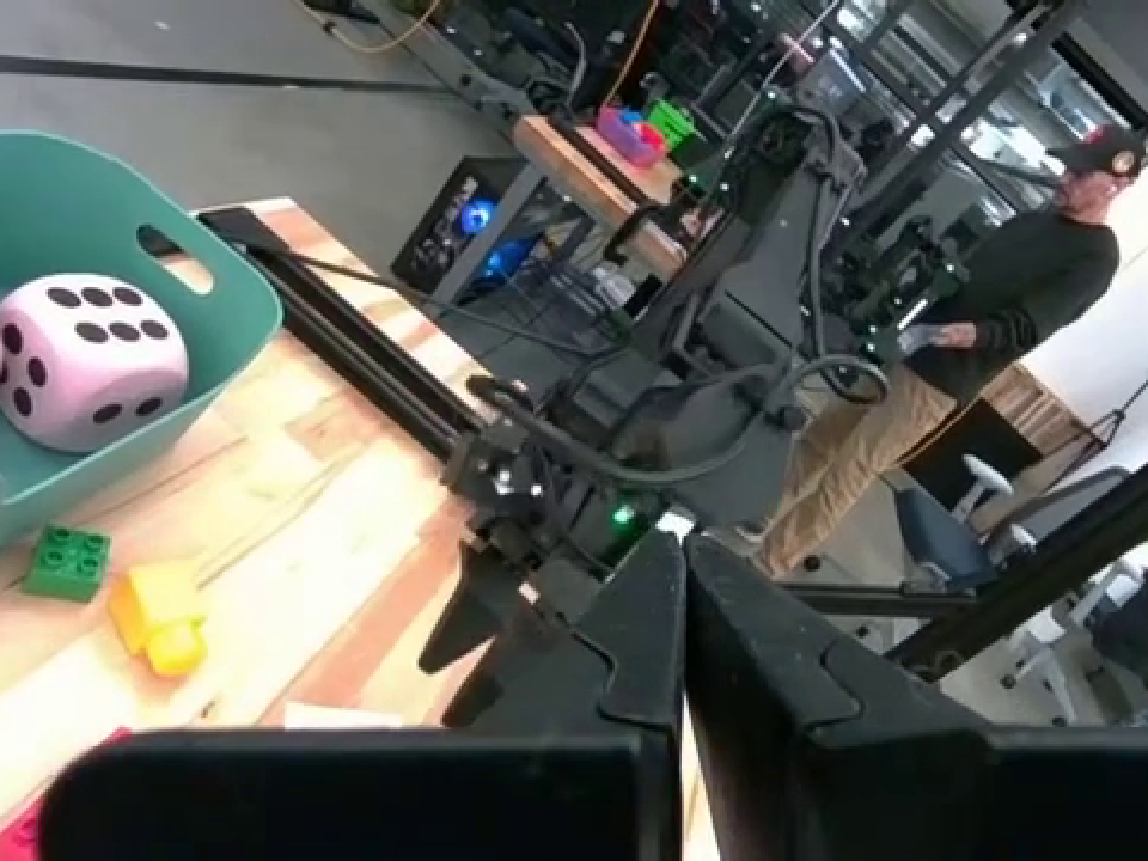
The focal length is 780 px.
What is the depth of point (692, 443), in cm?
35.4
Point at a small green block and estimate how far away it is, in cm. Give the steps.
Pixel: (65, 575)
Edge pixels: (59, 597), (73, 529)
Size in the image = √((73 − 59)² + (597 − 529)²) = 69 px
Actual size ≈ 3.6 cm
Depth = focal length × actual size ÷ size in the image = 780 × 3.6 ÷ 69 = 40.7 cm
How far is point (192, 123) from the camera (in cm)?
246.0
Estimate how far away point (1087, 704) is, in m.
3.787
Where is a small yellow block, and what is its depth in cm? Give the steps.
Pixel: (156, 596)
Edge pixels: (143, 567), (178, 674)
Size in the image = √((178 − 143)² + (674 − 567)²) = 113 px
Actual size ≈ 6.0 cm
Depth = focal length × actual size ÷ size in the image = 780 × 6.0 ÷ 113 = 41.4 cm
